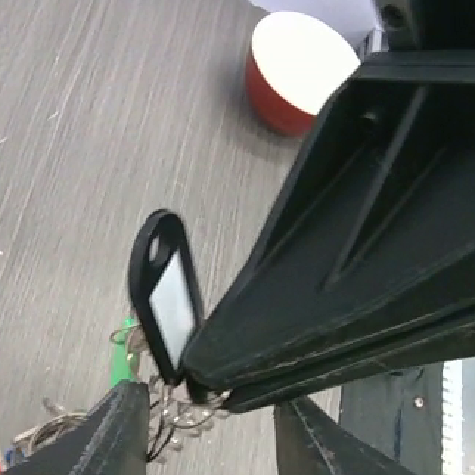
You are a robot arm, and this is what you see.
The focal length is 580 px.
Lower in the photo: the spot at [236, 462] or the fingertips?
In the photo, the spot at [236, 462] appears lower than the fingertips.

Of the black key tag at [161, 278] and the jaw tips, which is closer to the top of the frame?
The black key tag at [161, 278] is nearer the top of the frame than the jaw tips.

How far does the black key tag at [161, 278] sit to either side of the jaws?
Approximately 9mm left.

